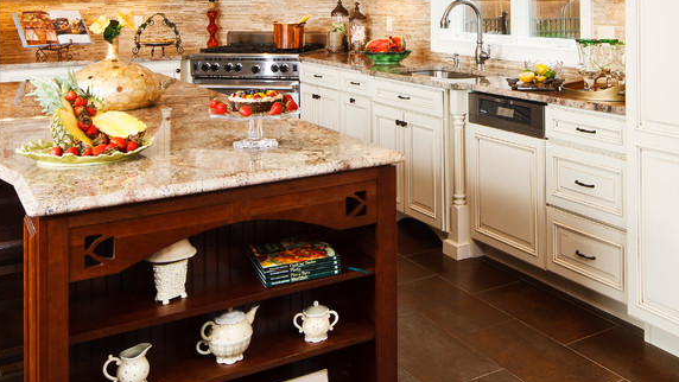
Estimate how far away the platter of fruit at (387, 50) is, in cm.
523.0
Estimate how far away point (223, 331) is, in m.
2.21
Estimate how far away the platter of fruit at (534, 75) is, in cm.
406.2
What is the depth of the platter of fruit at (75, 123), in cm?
226.6
